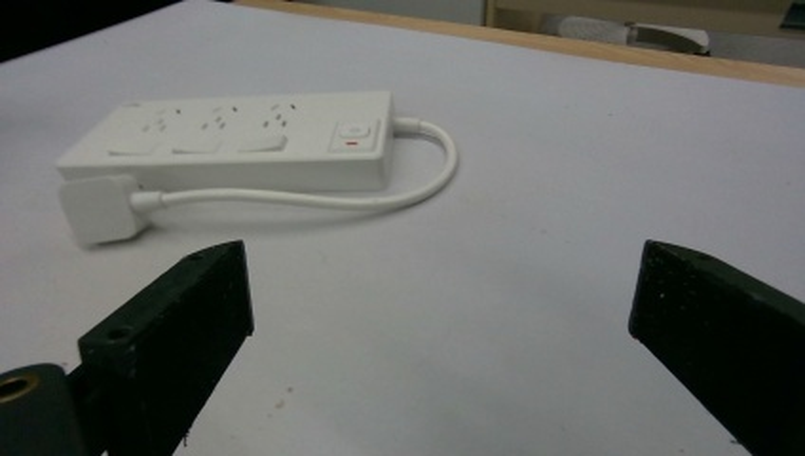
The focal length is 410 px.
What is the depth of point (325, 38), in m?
0.454
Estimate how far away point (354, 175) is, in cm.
24.9
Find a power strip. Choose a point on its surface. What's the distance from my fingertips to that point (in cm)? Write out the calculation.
Where the fingertips would meet: at (434, 259), depth ≈ 11.2 cm
Power strip: at (300, 143), depth ≈ 25.5 cm
Forward = object depth − fingertip depth = 25.5 − 11.2 = 14.3 cm
Right of the fingertips ≈ -7.1 cm
Down from the fingertips ≈ -6.1 cm
Straight-line distance = √(forward² + right² + down²) = √(14.3² + (-7.1)² + (-6.1)²) = 17.1 cm
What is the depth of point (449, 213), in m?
0.236
